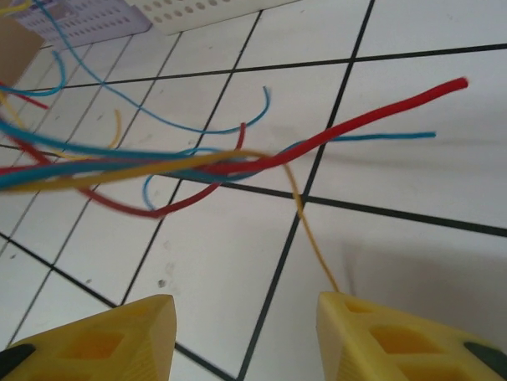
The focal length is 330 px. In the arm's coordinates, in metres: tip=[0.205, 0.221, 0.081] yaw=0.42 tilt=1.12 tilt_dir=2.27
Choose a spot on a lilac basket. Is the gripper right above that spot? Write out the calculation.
Lilac basket: pixel (89, 12)
Where the gripper would land: (327, 344)
Gap right in the image ≈ -0.213 m
Gap up in the image ≈ 0.373 m
Image right, in the arm's axes = (cos(yaw), sin(yaw)) = (cos(0.42), sin(0.42)) = (0.913, 0.408)
Image up, in the arm's axes = (-sin(yaw), cos(yaw)) = (-0.408, 0.913)
Move = gap right × image right + gap up × image up = -0.213 × (0.913, 0.408) + 0.373 × (-0.408, 0.913) = (-0.347, 0.254) m
Goal = tip + move = (0.205, 0.221) + (-0.347, 0.254) = (-0.142, 0.475) m
Distance to move = √((-0.347)² + 0.254²) = 0.430 m
Lined up (within 0.02 m)? 0.430 ≥ 0.02, so no
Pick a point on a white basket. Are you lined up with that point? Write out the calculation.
White basket: pixel (176, 8)
Where the gripper would land: (327, 344)
Gap right in the image ≈ -0.088 m
Gap up in the image ≈ 0.297 m
Image right, in the arm's axes = (cos(yaw), sin(yaw)) = (cos(0.42), sin(0.42)) = (0.913, 0.408)
Image up, in the arm's axes = (-sin(yaw), cos(yaw)) = (-0.408, 0.913)
Move = gap right × image right + gap up × image up = -0.088 × (0.913, 0.408) + 0.297 × (-0.408, 0.913) = (-0.202, 0.235) m
Goal = tip + move = (0.205, 0.221) + (-0.202, 0.235) = (0.003, 0.456) m
Distance to move = √((-0.202)² + 0.235²) = 0.310 m
Lined up (within 0.02 m)? 0.310 ≥ 0.02, so no
